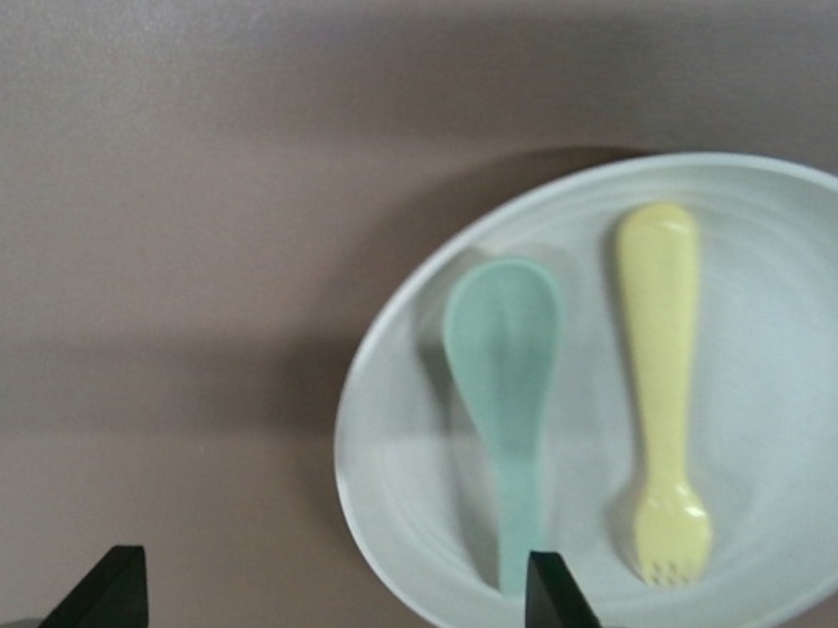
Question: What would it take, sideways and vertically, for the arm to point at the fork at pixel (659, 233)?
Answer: right: 0.096 m / up: 0.093 m

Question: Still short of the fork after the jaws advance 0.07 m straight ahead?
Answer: no

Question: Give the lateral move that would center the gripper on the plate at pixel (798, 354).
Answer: right: 0.154 m

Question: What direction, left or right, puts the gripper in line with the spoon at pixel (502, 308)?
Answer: right

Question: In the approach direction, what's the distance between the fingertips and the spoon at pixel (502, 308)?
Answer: roughly 0.044 m

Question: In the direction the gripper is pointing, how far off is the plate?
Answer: roughly 0.059 m

